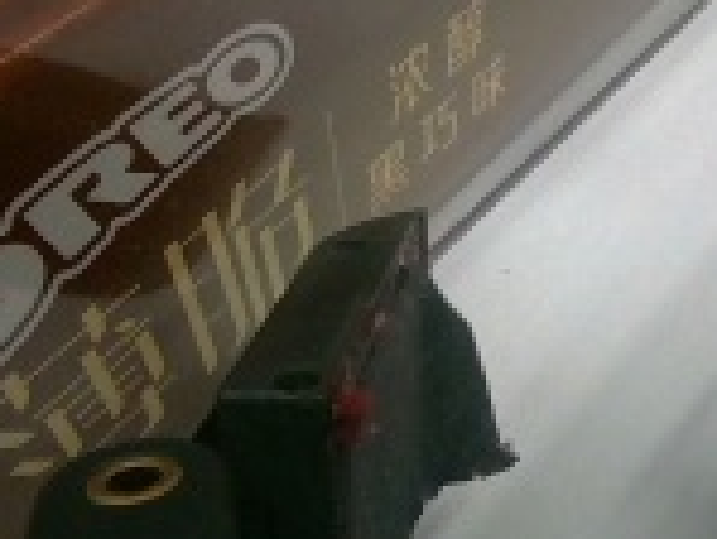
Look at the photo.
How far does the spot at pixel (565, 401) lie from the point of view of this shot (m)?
Around 0.124 m.
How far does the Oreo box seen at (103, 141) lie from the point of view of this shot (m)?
Around 0.084 m.
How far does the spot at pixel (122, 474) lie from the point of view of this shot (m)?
Around 0.070 m.
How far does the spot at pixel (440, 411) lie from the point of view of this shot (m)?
Around 0.089 m.
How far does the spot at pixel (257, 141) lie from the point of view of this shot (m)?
Around 0.098 m.
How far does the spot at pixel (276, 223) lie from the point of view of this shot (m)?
Around 0.106 m.
